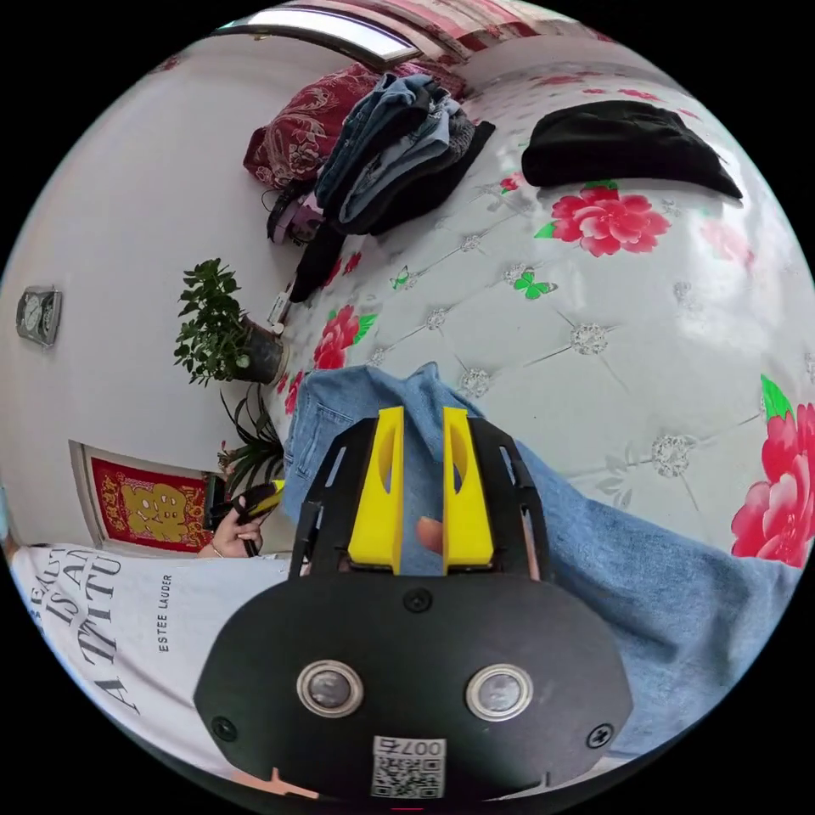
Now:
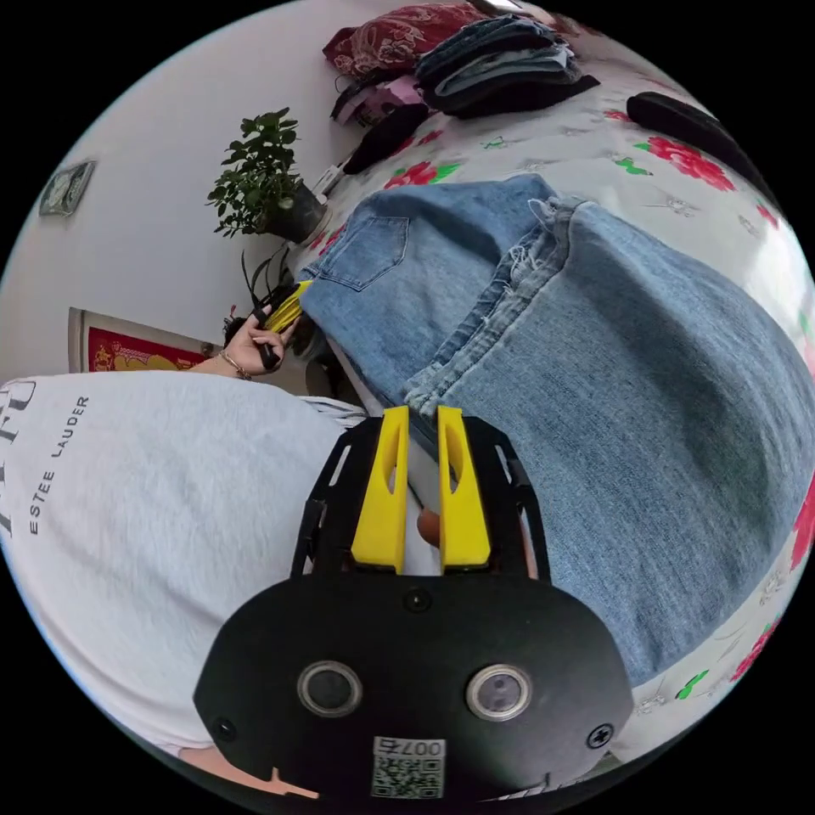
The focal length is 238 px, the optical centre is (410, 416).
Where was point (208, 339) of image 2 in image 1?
[206, 468]
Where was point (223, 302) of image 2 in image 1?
[213, 435]
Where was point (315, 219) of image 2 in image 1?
[275, 361]
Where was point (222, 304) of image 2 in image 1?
[212, 436]
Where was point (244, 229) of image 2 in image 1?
[216, 376]
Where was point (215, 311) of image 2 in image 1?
[207, 444]
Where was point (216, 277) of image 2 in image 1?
[201, 414]
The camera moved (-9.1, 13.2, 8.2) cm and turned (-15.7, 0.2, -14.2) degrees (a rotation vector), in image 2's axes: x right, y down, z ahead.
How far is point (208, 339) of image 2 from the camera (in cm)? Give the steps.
Match in image 1: (206, 468)
Lens distortion: too large to triangulate
Estimated depth ≈ 97.6 cm
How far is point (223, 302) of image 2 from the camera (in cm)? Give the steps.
Match in image 1: (213, 435)
Lens distortion: too large to triangulate
Estimated depth ≈ 86.3 cm
